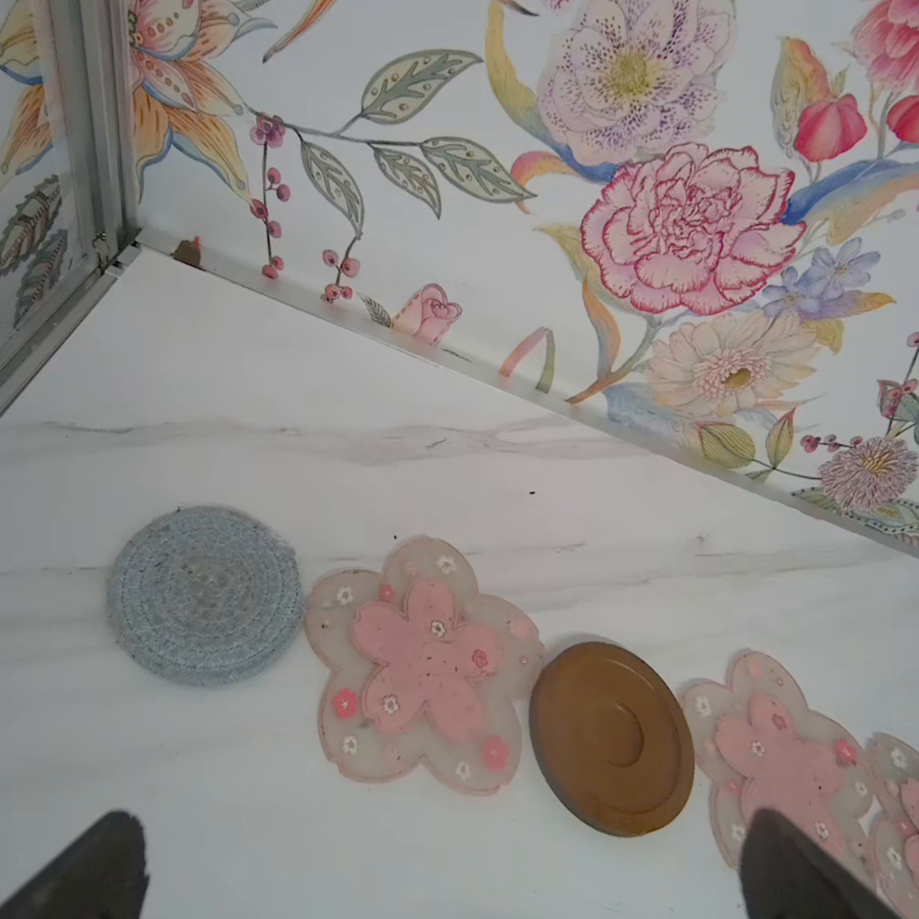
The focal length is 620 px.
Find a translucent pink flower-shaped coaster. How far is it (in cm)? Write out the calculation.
Position in the image: (430, 652)
Endpoints: (409, 770), (434, 539)
Apparent size = √((434 - 409)² + (770 - 539)²) = 232 px
Physical size ≈ 14.3 cm
Distance = focal length · physical size / apparent size = 620 · 14.3 / 232 = 38.2 cm
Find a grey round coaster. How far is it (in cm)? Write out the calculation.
Position in the image: (204, 575)
Endpoints: (134, 537), (275, 657)
Apparent size = √((275 - 134)² + (657 - 537)²) = 185 px
Physical size ≈ 10.8 cm
Distance = focal length · physical size / apparent size = 620 · 10.8 / 185 = 36.2 cm
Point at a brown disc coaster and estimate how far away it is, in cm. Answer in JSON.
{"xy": [608, 716], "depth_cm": 39.1}
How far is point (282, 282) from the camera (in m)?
0.56
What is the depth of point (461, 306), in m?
0.55
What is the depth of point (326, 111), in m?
0.45
